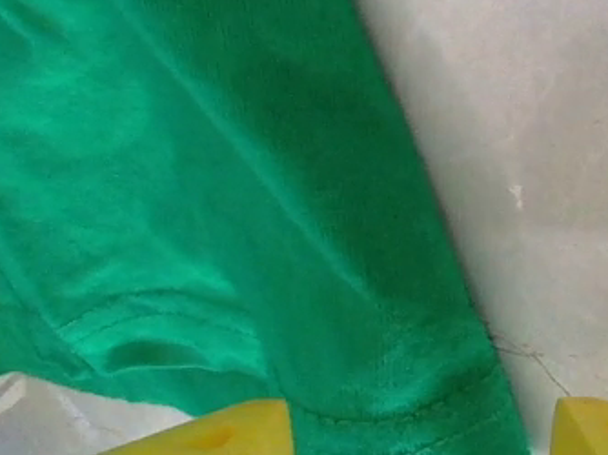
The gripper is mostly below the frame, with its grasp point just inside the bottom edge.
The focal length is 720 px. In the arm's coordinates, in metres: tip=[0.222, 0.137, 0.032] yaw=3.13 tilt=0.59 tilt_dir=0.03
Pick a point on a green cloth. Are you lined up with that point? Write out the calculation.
Green cloth: pixel (128, 159)
Going straight down, the gripper lands at: (488, 352)
Error right in the picture ≈ -0.077 m
Error up in the picture ≈ 0.013 m
Picture right, in the arm's axes = (cos(yaw), sin(yaw)) = (cos(3.13), sin(3.13)) = (-1.000, 0.012)
Picture up, in the arm's axes = (-sin(yaw), cos(yaw)) = (-0.012, -1.000)
Move = error right * picture right + error up * picture up = -0.077 * (-1.000, 0.012) + 0.013 * (-0.012, -1.000) = (0.077, -0.014) m
New position = tip + move = (0.222, 0.137) + (0.077, -0.014) = (0.299, 0.123) m
Length of the move = sqrt(0.077^2 + (-0.014)^2) = 0.078 m
Lined up (within 0.02 m)? 0.078 >= 0.02, so no
